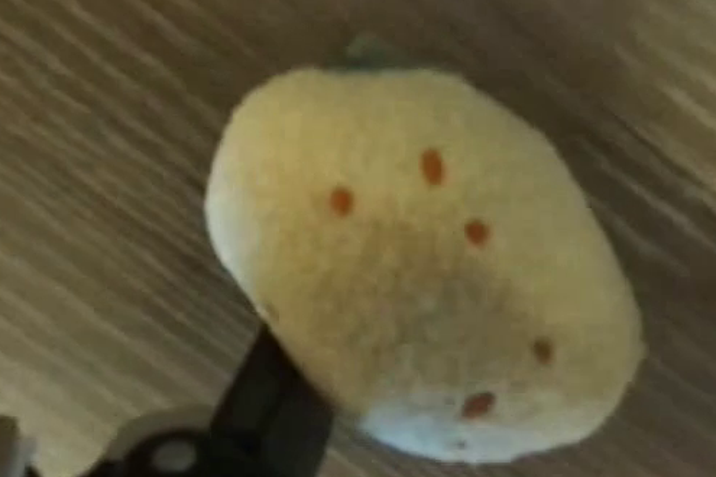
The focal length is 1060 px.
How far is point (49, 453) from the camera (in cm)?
15.9
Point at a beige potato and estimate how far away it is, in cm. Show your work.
Position in the image: (425, 255)
Edges: (290, 355), (564, 162)
Span in pixels = sqrt((564 - 290)^2 + (355 - 162)^2) = 335 px
Physical span: about 4.2 cm
Depth = focal length * physical span / span in pixels = 1060 * 4.2 / 335 = 13.3 cm
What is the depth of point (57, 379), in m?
0.156
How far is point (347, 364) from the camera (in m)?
0.127
